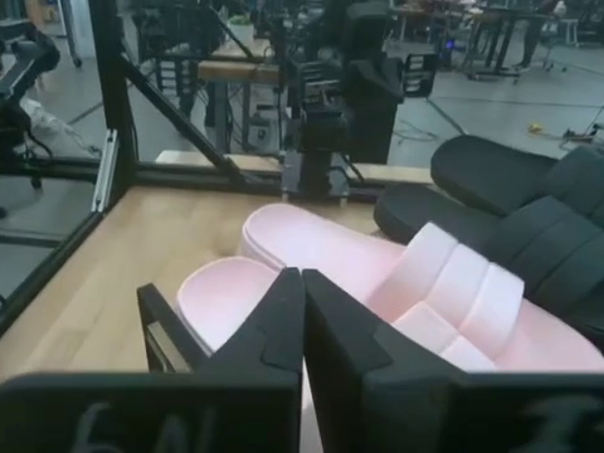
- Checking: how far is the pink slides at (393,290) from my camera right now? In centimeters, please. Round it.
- About 24 cm.
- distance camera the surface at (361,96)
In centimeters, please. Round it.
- Approximately 51 cm.
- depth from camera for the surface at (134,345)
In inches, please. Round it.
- 17 in, roughly.
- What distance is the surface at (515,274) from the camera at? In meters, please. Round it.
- The camera is 0.29 m from the surface at (515,274).
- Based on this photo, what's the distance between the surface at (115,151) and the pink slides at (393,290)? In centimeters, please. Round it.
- 64 cm
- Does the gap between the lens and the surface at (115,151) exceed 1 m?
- no
